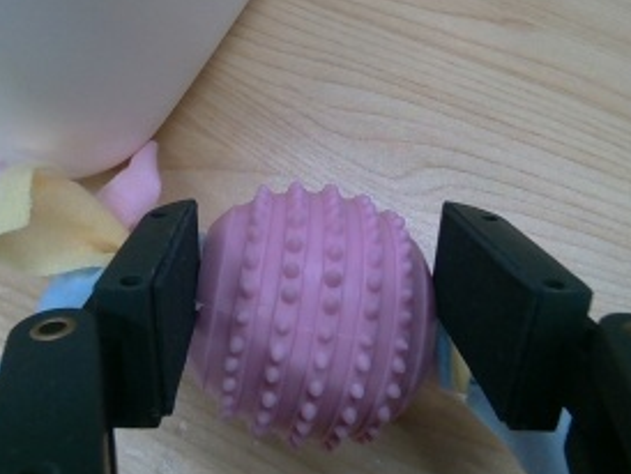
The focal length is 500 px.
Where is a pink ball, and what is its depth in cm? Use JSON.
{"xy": [314, 332], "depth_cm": 9.1}
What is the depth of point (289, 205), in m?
0.102
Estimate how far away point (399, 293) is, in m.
0.095
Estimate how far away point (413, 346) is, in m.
0.096
